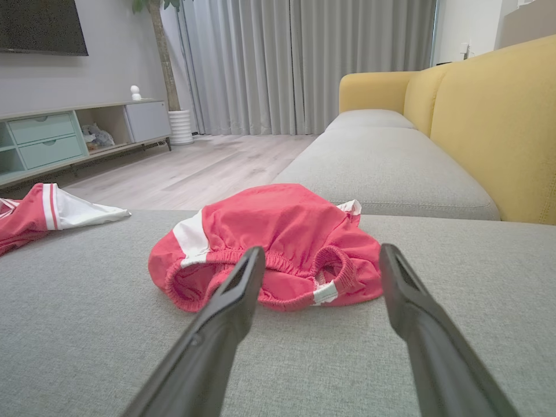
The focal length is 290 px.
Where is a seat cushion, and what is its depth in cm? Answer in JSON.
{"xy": [380, 165], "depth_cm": 75.7}
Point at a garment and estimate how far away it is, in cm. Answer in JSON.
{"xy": [277, 218], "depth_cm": 28.2}
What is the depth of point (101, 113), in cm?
237.2
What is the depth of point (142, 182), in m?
1.987
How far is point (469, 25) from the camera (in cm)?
186.8
